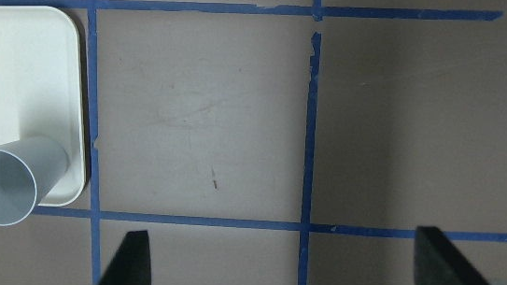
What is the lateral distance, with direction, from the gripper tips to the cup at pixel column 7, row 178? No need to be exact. 272 mm to the left
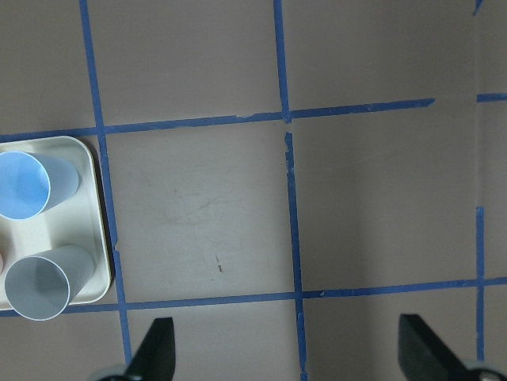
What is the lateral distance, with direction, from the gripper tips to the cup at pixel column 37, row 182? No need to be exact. 299 mm to the left
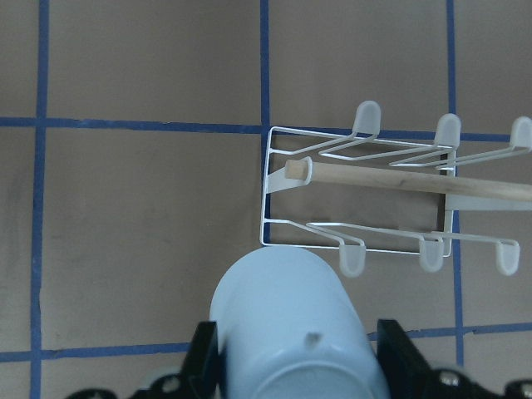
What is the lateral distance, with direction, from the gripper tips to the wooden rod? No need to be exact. 27 mm to the right
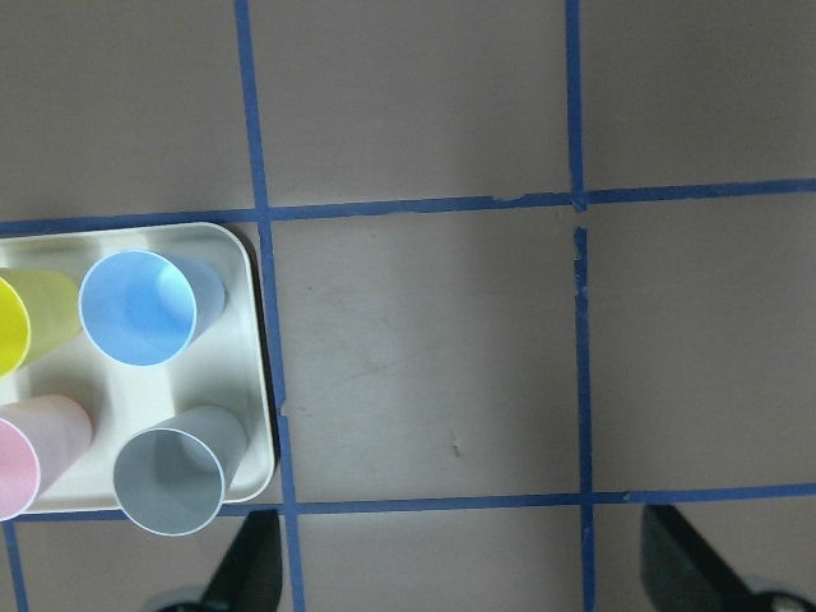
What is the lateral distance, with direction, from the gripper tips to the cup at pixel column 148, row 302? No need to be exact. 215 mm to the left
